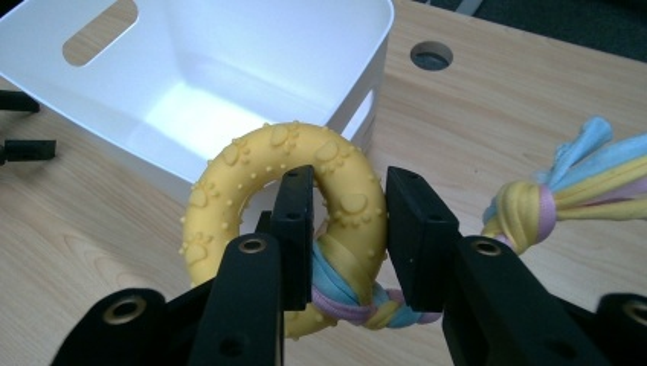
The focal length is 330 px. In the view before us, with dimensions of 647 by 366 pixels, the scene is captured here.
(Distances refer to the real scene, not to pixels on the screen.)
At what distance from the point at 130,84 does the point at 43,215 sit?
159mm

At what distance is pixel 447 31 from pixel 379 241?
399 mm

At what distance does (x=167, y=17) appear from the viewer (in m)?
0.346

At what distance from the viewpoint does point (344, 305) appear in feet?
0.289

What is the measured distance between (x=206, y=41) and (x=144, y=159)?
0.858 ft

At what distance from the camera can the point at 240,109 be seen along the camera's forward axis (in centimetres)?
37.0

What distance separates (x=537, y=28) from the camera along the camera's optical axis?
1.288 metres

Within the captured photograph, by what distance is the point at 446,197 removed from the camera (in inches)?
12.20

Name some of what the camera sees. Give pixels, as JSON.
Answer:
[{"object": "yellow ring toy", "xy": [252, 163]}]

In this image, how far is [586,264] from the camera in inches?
10.81

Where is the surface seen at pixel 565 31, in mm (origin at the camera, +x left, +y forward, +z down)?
(-934, 1268, -584)

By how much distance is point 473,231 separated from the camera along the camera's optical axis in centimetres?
29.3

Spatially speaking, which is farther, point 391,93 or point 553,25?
point 553,25

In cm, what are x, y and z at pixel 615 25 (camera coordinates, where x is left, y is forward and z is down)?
(-111.7, 126.0, -60.2)

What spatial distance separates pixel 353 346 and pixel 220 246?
0.199 meters

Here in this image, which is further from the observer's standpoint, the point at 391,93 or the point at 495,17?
the point at 495,17

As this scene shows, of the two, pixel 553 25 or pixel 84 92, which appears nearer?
pixel 84 92

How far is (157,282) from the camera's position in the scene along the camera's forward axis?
294 millimetres
